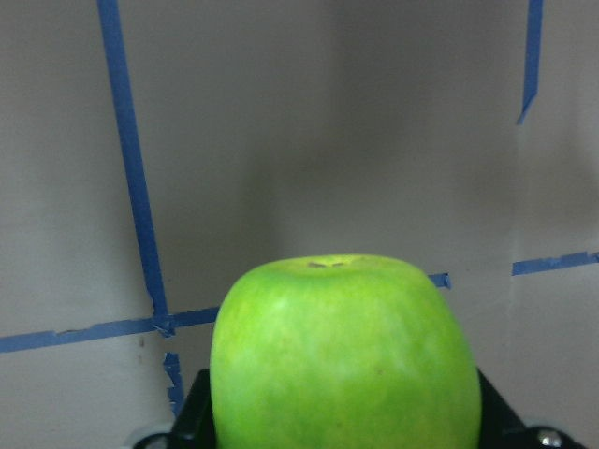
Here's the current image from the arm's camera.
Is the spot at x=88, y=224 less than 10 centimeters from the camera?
no

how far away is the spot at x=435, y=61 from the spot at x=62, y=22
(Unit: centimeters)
~20.6 centimeters

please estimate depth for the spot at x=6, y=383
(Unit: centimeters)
~26.3 centimeters

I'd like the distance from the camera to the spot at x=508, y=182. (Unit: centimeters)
~28.6 centimeters

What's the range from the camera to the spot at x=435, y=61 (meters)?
~0.259 meters

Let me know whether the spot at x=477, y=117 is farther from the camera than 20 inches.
no

